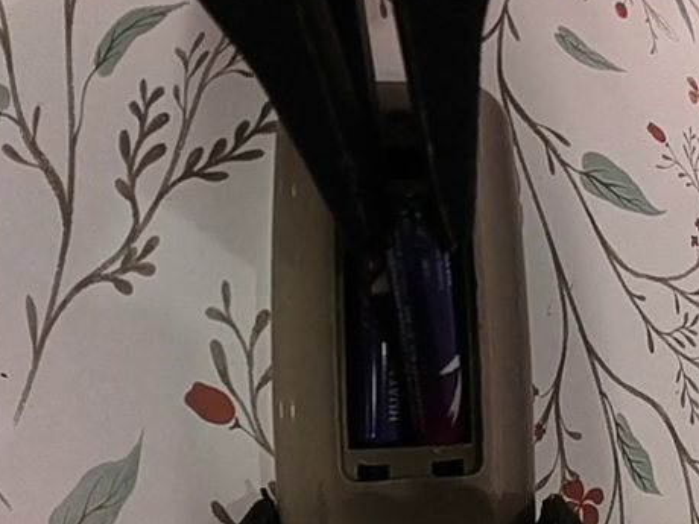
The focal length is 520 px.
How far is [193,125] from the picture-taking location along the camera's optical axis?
11.2cm

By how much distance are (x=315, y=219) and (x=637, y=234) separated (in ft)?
0.31

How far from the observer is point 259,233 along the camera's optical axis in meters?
0.11

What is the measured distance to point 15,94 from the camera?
0.344ft

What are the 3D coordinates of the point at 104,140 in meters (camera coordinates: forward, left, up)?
(0.107, 0.056, 0.027)

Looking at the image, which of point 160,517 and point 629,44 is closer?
point 160,517

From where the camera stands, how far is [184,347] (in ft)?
0.33

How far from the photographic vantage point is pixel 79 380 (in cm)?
9.6

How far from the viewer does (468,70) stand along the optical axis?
0.06 meters

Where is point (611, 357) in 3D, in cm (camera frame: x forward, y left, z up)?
(12.0, -6.7, -2.5)

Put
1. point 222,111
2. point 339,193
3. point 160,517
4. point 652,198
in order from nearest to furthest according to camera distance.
point 339,193 < point 160,517 < point 222,111 < point 652,198

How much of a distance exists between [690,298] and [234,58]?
0.14 m

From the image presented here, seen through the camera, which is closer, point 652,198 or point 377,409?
point 377,409

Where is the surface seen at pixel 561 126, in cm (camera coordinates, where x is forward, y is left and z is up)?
(13.2, -5.8, 3.8)

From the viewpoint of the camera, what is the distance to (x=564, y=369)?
0.12 metres

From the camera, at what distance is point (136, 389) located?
0.10 m

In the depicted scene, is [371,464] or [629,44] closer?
[371,464]

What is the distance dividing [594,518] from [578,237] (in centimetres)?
7.4

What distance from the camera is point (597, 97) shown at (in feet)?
0.45

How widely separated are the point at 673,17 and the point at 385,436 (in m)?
0.19

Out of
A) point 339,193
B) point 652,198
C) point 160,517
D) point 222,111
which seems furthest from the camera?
point 652,198

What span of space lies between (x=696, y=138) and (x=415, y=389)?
0.454ft

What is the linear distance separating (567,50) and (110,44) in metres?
0.13
